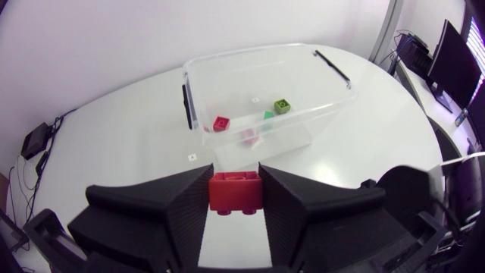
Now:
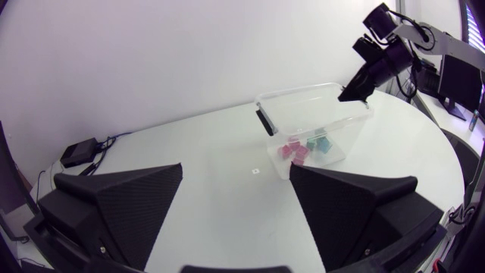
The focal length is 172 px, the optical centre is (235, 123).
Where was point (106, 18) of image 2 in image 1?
out of view
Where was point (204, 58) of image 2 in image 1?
[138, 15]
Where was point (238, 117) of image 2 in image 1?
[181, 82]
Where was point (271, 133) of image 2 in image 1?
[191, 126]
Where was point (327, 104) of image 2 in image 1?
[292, 72]
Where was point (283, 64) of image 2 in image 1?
[242, 15]
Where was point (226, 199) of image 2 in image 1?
hidden
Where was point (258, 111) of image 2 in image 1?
[184, 87]
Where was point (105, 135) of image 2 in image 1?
[54, 116]
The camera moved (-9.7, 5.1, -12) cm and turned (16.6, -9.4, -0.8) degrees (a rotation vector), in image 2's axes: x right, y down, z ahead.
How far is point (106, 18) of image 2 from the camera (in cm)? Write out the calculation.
Same point in image 1: out of view, so can't triangulate
Depth by eye ≈ 41.1 cm
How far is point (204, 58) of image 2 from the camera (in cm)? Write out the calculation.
Same point in image 1: (138, 15)
Lens distortion: too large to triangulate
Depth by eye ≈ 63.0 cm
